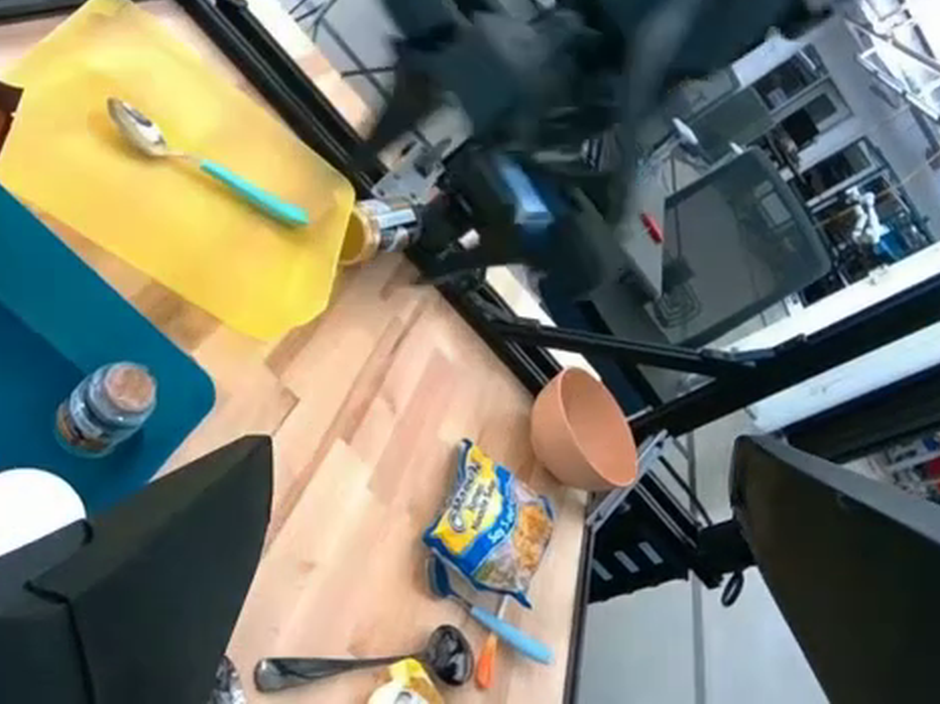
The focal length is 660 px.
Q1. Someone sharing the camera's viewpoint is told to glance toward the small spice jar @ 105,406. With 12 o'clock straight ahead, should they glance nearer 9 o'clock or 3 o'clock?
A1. 9 o'clock

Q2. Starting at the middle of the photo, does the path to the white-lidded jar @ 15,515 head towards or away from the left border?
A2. Towards

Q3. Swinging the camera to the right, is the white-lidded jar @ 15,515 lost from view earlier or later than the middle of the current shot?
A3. Earlier

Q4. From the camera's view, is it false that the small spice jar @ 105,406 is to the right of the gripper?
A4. Yes

